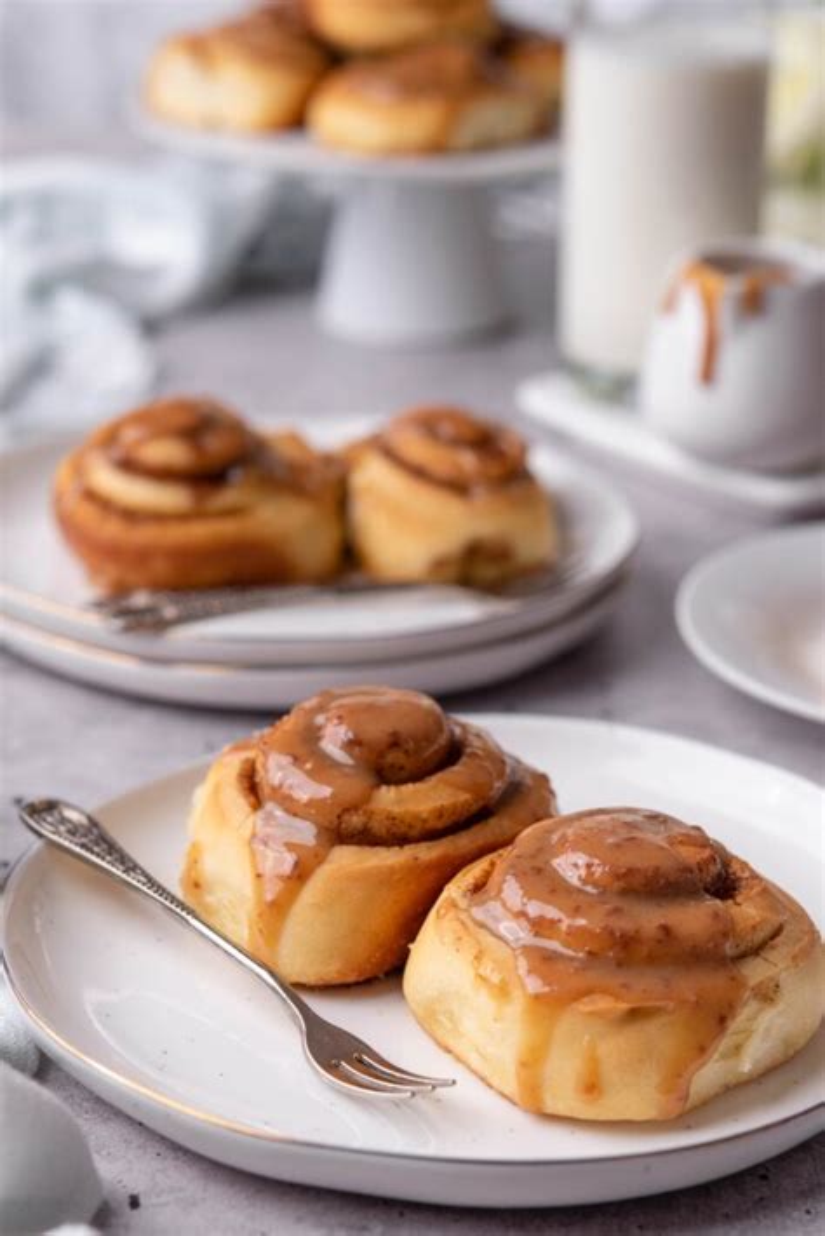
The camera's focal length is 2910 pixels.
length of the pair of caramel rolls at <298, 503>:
6.2 inches
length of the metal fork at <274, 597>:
6.0 inches
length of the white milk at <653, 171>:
5.5 inches
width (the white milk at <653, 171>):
3.1 inches
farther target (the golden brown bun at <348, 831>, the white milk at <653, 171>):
the white milk
